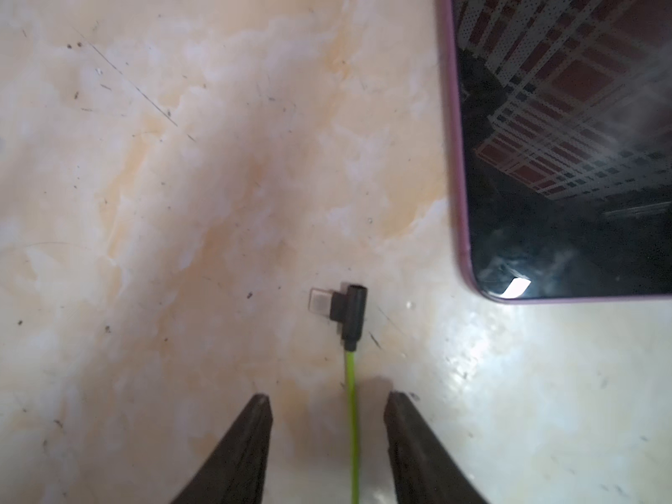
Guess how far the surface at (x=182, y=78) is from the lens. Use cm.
11.8 centimetres
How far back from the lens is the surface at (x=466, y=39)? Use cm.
9.7 centimetres
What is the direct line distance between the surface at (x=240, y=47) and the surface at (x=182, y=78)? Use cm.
2.8 centimetres
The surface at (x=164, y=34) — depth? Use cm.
12.0 centimetres
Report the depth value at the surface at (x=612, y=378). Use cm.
9.2 centimetres
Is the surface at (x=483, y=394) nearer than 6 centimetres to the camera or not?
No
